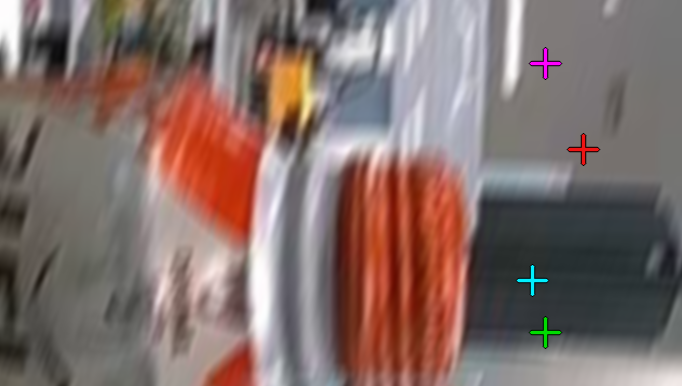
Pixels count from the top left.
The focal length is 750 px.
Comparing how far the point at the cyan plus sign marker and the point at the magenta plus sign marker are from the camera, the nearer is the point at the cyan plus sign marker.
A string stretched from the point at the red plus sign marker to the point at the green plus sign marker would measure 3.19 m.
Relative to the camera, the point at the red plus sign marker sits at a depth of 4.64 m.
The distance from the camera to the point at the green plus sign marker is 1.67 m.
